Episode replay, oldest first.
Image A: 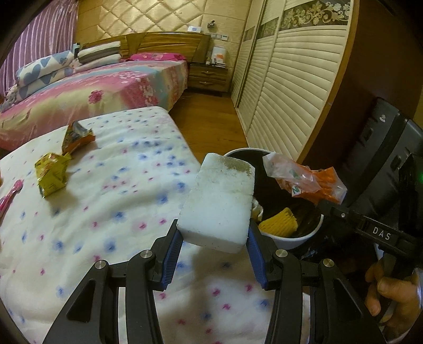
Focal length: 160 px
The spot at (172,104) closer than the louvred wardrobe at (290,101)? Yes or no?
no
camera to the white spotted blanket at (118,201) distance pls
6.4 inches from the camera.
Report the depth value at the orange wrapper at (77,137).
7.4 inches, roughly.
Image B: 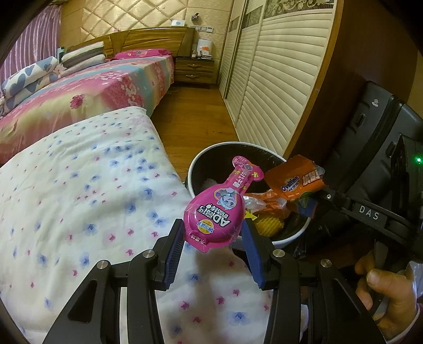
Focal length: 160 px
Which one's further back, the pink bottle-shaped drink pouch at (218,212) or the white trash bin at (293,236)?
Farther: the white trash bin
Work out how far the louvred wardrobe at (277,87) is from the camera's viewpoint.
It's roughly 25.4 inches from the lens.
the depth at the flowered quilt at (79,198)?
Estimated at 6.0 inches.
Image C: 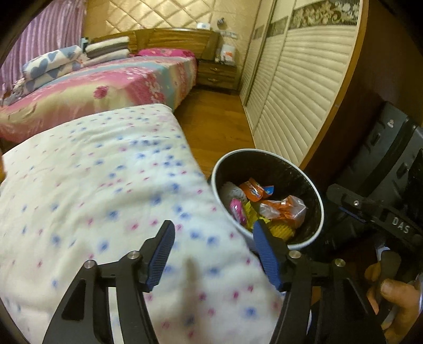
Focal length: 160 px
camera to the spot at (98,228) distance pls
Its depth is about 5.4 inches.
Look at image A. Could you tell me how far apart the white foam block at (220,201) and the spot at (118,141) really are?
8.6 inches
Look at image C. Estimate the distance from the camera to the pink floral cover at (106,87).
It's 17.8 inches away.
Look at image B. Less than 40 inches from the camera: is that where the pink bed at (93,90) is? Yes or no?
yes
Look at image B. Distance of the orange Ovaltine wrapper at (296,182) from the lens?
The orange Ovaltine wrapper at (296,182) sits about 6.2 inches away.
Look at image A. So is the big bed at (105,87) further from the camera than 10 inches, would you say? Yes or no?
yes
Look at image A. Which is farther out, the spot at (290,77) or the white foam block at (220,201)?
The spot at (290,77) is farther.
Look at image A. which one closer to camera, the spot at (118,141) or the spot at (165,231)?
That's the spot at (165,231).
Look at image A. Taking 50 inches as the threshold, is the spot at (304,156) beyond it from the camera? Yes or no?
no
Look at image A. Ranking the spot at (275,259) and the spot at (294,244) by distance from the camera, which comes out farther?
The more distant is the spot at (294,244).
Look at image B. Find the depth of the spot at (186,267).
Depth: 5.1 inches.
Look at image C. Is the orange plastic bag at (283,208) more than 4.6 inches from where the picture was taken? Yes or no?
yes
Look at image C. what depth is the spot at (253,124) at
53.8 inches, roughly.
